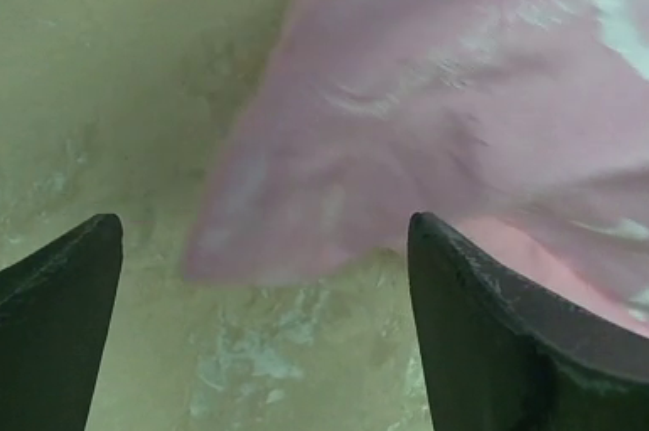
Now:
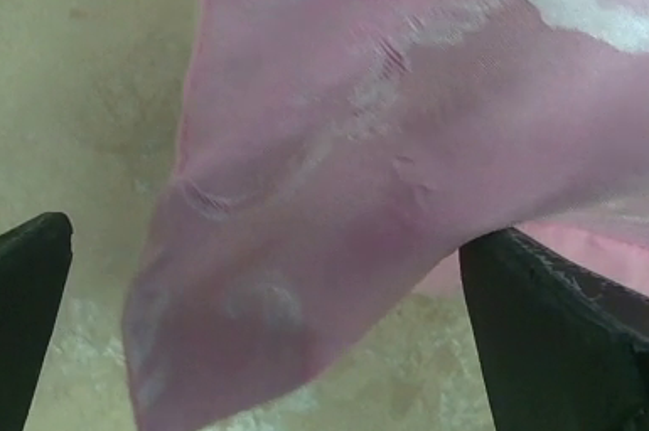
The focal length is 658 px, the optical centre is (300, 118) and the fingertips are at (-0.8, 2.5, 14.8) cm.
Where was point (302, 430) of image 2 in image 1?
[296, 358]
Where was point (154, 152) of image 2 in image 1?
[235, 105]
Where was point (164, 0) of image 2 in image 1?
out of view
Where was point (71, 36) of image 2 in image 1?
out of view
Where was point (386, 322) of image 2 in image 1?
[382, 288]
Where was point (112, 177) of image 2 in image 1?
[197, 116]
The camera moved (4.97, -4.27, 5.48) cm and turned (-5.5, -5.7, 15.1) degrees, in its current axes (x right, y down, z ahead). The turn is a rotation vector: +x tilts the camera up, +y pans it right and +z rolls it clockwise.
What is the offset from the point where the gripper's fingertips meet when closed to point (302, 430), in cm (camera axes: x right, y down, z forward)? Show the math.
Match in image 1: (296, 358)
Lens distortion: small
Without the rotation = (296, 358) rotated by (5.5, 5.7, -15.1) degrees = (413, 276)
Shift in y = 276 - 430 = -154 px
Pixels from centre = 276 - 118 = 158 px
Depth = (focal length * move down - pixels from centre * move ahead) / shift = (658 * (-4.27) - 158 * 5.48) / (-154) = (-2809.66 - 865.84) / (-154) = -3675.5 / (-154) = 23.9 cm
Right of the camera = (x - centre x) * depth / focal length = (302 - 300) * 23.9 / 658 = 0.1 cm
Down from the camera = (y - centre y) * depth / focal length = (430 - 118) * 23.9 / 658 = 11.3 cm
Offset = (right, down, depth) - fingertips = (0.1, 11.3, 23.9) - (-0.8, 2.5, 14.8) = (0.9, 8.8, 9.1) cm
Would the fingertips close on that exact spot? no
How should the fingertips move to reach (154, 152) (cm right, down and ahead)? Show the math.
Match in image 1: (235, 105)
Lens distortion: small
Without the rotation = (235, 105) rotated by (5.5, 5.7, -15.1) degrees = (290, 51)
Shift in x = 290 - 154 = 136 px
Pixels from centre = 290 - 300 = -10 px
Depth = (focal length * move right - pixels from centre * move ahead) / shift = (658 * 4.97 - (-10) * 5.48) / 136 = (3270.26 - (-54.8)) / 136 = 3325.06 / 136 = 24.4 cm
Right of the camera = (x - centre x) * depth / focal length = (154 - 300) * 24.4 / 658 = -5.4 cm
Down from the camera = (y - centre y) * depth / focal length = (152 - 118) * 24.4 / 658 = 1.3 cm
Offset = (right, down, depth) - fingertips = (-5.4, 1.3, 24.4) - (-0.8, 2.5, 14.8) = (-4.6, -1.2, 9.6) cm
Would the fingertips close on that exact spot? no
